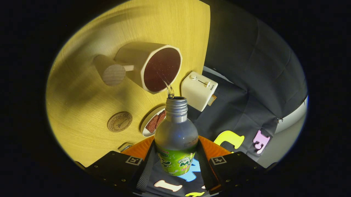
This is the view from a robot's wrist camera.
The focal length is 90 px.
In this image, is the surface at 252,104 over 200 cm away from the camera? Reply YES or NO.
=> NO.
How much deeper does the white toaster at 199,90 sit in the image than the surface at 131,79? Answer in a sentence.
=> The difference in camera distance, the white toaster at 199,90 minus the surface at 131,79, is 29.8 cm.
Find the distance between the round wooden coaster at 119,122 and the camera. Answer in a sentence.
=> In this image, the depth of the round wooden coaster at 119,122 is roughly 23.2 cm.
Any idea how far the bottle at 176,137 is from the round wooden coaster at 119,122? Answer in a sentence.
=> The bottle at 176,137 and the round wooden coaster at 119,122 sit about 22.4 cm from each other.
